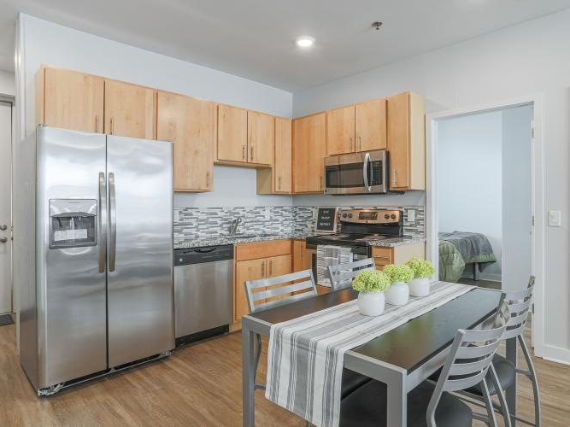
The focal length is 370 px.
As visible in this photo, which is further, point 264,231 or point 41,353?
point 264,231

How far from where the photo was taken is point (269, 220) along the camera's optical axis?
4800 mm

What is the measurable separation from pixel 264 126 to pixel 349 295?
281cm

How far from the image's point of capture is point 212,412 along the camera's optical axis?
2.30 m

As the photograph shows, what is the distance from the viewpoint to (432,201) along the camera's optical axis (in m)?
3.66

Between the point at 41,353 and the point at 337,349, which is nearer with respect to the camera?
the point at 337,349

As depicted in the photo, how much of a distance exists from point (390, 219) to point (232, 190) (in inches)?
72.7

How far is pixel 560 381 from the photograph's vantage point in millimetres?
2525

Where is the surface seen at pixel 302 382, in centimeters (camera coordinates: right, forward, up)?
(7, 139, -63)

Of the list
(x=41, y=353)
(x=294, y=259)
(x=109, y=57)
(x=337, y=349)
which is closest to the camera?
(x=337, y=349)

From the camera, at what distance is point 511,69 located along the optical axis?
3.10 m

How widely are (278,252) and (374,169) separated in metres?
1.36

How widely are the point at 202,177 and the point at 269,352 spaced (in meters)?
2.56

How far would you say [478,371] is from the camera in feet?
4.53

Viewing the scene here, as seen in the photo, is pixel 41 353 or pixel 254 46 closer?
pixel 41 353

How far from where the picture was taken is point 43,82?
2.89 metres

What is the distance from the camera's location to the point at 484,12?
287cm

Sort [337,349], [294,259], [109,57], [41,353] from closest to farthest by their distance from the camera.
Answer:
[337,349] < [41,353] < [109,57] < [294,259]

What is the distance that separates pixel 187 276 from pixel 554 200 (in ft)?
10.2

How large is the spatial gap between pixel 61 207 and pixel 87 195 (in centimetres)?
18

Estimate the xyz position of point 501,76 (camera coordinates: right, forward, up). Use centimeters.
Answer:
(189, 316, 120)

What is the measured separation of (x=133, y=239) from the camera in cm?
287

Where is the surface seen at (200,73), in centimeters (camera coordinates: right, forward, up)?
(-92, 414, 154)
